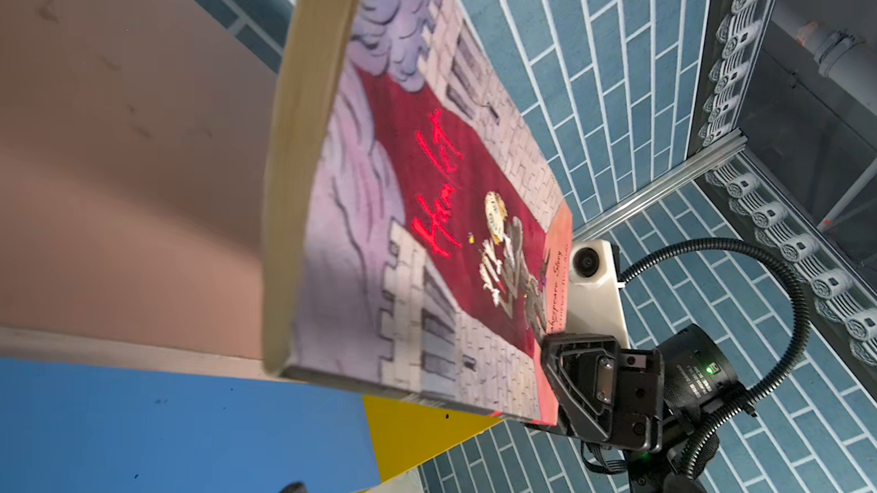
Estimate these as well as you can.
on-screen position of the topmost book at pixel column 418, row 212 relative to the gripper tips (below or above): Above.
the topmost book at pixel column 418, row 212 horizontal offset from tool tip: Left: 1.9 centimeters.
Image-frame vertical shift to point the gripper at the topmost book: Up.
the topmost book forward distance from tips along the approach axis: 3.8 centimeters.
